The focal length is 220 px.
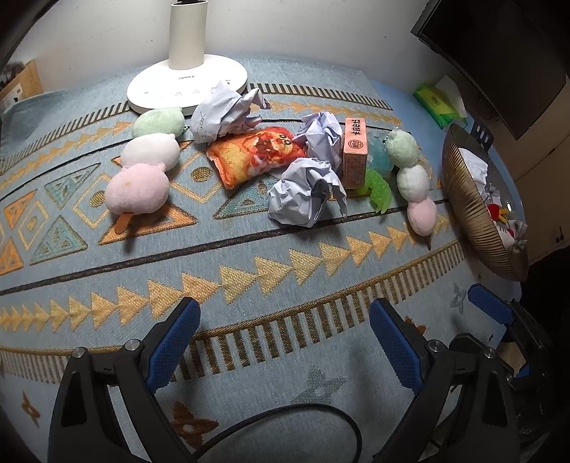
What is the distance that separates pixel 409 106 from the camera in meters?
0.365

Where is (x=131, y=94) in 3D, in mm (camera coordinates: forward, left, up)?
(169, 177, 167)

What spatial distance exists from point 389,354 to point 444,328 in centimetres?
16.3

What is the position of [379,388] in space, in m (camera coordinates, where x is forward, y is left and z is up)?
(0.139, -0.082, -0.127)

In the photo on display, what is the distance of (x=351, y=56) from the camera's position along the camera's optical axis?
301mm

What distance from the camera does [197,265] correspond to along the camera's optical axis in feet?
0.476

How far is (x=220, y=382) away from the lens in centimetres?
11.9

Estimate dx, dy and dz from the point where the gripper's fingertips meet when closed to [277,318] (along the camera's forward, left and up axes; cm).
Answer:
(1.5, 0.3, -2.1)

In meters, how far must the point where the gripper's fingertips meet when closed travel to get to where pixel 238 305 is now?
0.034

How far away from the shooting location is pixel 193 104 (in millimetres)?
181

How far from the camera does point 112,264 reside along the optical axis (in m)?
0.127

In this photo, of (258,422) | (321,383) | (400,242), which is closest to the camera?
(258,422)

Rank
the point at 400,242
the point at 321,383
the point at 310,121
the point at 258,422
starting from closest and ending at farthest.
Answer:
1. the point at 258,422
2. the point at 321,383
3. the point at 310,121
4. the point at 400,242

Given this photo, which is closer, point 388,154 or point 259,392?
point 259,392

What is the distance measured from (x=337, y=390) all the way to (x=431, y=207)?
19.5cm

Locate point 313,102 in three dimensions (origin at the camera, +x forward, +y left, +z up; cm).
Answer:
(25.3, -4.2, 18.2)

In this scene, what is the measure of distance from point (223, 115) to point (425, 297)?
248 mm

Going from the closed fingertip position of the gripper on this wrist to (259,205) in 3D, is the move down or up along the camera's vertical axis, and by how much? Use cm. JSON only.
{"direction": "up", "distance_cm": 6.0}

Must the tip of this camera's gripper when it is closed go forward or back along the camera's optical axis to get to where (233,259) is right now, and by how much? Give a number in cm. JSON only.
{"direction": "forward", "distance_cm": 2.3}

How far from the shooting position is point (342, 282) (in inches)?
6.58

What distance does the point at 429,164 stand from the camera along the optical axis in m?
0.277

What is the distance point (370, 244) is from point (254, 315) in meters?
0.118

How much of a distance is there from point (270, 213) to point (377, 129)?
0.227 m

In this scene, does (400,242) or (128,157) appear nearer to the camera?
(128,157)

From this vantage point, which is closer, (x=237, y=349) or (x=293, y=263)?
(x=237, y=349)

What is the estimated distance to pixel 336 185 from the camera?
0.449 feet

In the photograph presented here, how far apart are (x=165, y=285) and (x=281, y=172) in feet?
0.442
